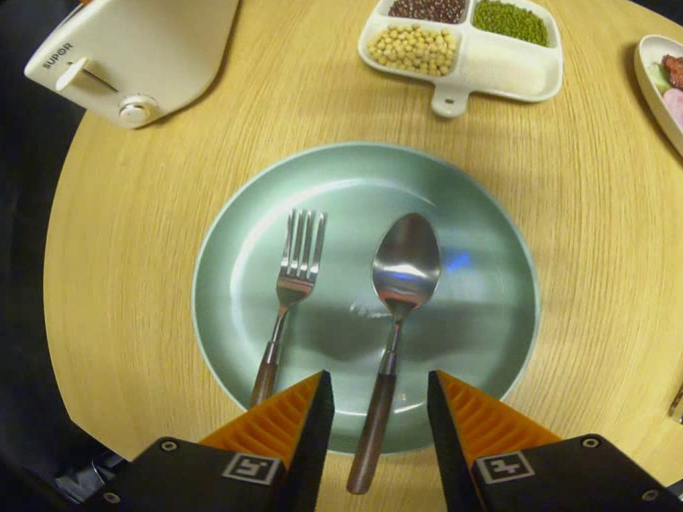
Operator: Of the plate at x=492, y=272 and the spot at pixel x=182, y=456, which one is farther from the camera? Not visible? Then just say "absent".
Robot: The plate at x=492, y=272.
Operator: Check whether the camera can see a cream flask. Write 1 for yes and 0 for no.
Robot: 0
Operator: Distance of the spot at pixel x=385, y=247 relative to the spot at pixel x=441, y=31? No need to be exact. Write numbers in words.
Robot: Two hundred ten millimetres.
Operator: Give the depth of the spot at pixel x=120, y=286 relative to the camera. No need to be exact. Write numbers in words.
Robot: Two hundred sixty-four millimetres.
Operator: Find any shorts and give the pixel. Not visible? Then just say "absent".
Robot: absent
